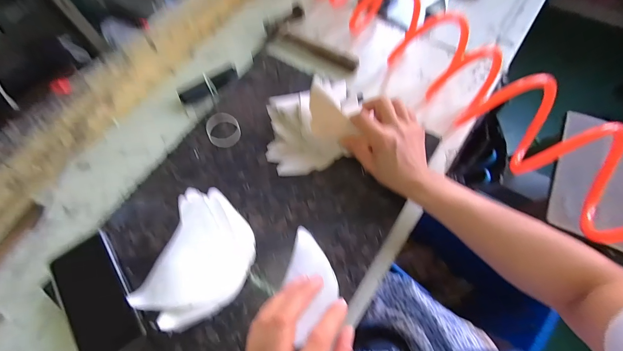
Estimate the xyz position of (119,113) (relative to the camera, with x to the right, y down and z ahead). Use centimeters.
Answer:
(-35.1, -11.4, 51.3)

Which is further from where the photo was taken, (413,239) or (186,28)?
(413,239)

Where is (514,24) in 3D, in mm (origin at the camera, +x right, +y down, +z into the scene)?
(411, -305, 568)

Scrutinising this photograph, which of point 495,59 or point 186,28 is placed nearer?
point 495,59

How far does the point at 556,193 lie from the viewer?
0.717m

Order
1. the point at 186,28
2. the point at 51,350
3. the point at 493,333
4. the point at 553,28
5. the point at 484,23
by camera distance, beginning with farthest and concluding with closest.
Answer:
the point at 553,28, the point at 493,333, the point at 484,23, the point at 186,28, the point at 51,350

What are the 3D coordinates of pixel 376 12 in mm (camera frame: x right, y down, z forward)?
(131, -330, 569)

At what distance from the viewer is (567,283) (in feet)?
0.930

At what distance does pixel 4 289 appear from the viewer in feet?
1.300

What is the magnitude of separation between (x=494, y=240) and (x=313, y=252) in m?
0.217

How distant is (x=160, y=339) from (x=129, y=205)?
0.193 m

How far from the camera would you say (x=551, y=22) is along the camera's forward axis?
132.9 centimetres

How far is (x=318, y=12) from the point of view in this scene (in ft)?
1.872

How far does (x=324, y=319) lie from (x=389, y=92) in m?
0.410

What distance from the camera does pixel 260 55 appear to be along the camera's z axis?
0.529 metres

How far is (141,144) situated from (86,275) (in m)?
0.217

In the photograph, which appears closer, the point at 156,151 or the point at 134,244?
the point at 134,244

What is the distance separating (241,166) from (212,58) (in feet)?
0.804

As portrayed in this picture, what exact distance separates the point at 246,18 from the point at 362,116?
38.3 centimetres

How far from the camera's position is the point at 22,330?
0.379m

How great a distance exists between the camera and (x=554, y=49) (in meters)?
1.365

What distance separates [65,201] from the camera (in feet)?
1.451

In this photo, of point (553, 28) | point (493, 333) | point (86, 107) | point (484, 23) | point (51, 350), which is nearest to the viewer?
point (51, 350)
